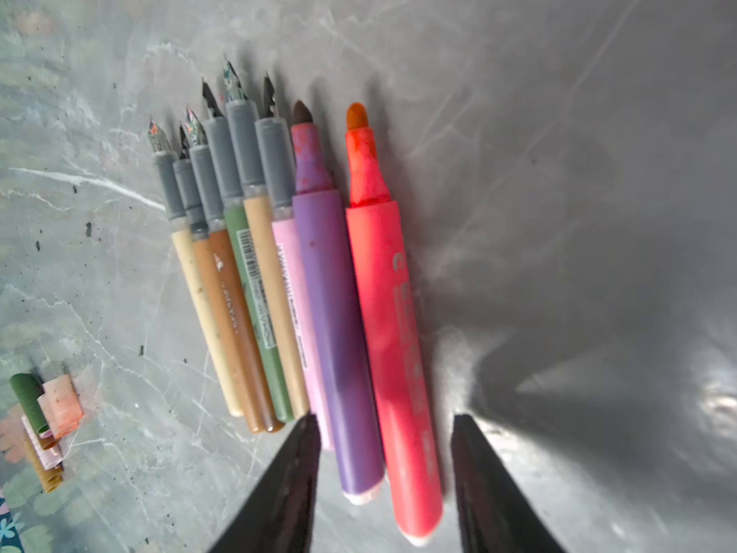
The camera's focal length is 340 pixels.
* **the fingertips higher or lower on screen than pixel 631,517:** higher
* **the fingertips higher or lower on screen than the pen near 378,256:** lower
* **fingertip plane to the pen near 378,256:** 22 mm
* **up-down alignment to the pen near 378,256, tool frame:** up by 40 mm
